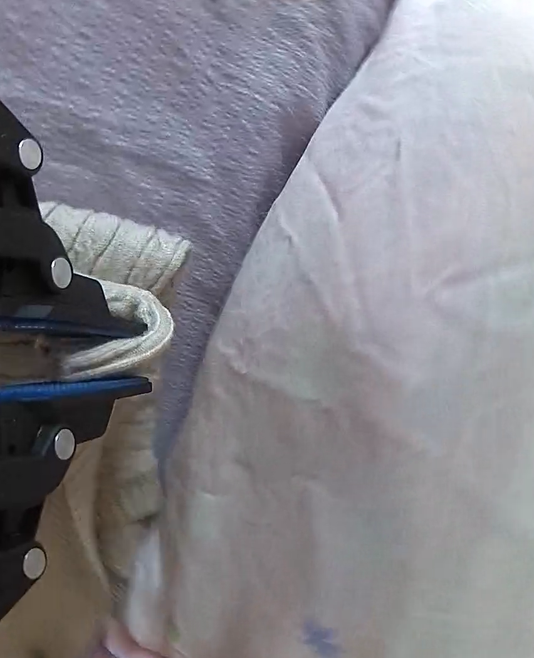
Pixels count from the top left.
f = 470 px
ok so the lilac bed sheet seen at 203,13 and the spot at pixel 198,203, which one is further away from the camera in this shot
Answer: The spot at pixel 198,203
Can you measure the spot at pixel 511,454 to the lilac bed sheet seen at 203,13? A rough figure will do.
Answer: Approx. 18 cm
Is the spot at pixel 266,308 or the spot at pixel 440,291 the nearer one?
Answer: The spot at pixel 440,291
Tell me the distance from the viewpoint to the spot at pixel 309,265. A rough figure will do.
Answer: Approx. 16 cm
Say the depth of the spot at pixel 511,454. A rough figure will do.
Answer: Approx. 11 cm
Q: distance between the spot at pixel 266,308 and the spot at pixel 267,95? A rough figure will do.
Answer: Approx. 9 cm
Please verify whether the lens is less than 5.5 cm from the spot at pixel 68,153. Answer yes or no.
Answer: No
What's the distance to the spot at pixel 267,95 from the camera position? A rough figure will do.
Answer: Approx. 16 cm
